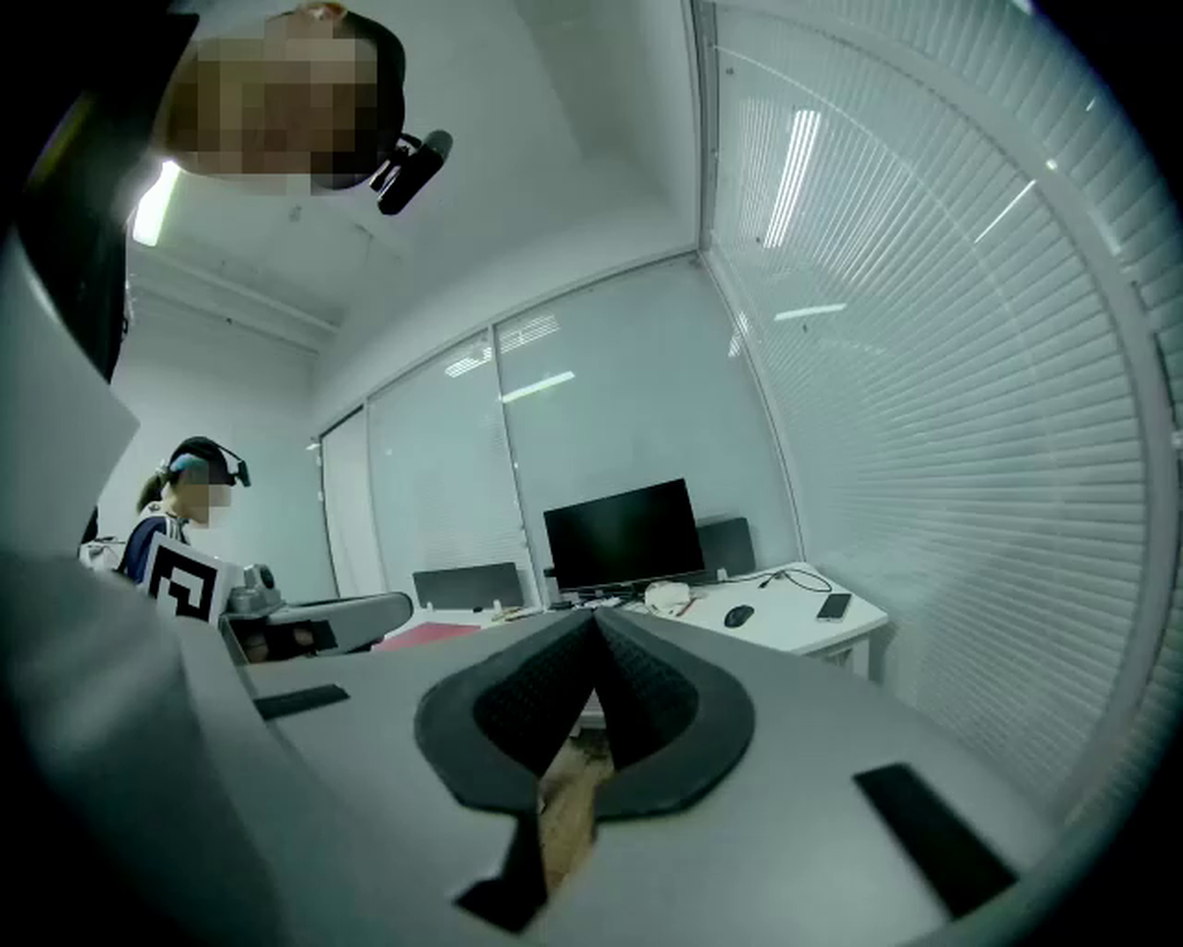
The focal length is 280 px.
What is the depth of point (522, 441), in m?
1.455
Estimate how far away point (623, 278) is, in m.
1.376
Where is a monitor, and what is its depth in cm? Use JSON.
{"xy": [621, 537], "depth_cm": 108.6}
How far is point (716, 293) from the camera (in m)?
1.228
